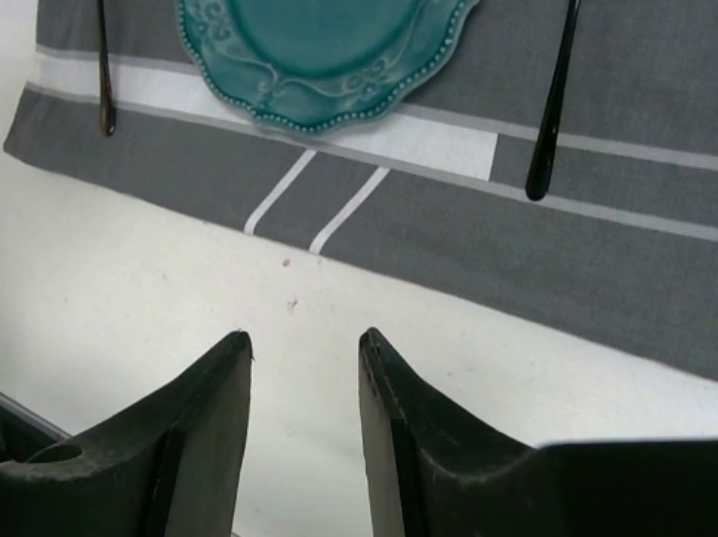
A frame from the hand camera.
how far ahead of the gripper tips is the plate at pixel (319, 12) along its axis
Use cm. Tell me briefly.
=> 25.2 centimeters from the fingertips.
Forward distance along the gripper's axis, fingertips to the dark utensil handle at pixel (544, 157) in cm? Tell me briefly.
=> Roughly 15.0 centimeters ahead of the tips.
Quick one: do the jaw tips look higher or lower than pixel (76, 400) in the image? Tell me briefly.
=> The jaw tips are higher in the image.
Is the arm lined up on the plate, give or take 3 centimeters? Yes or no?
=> no
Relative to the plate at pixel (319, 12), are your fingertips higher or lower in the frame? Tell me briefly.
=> The fingertips are lower in the frame.
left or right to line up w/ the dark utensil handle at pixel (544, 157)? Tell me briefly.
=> Hmm, right.
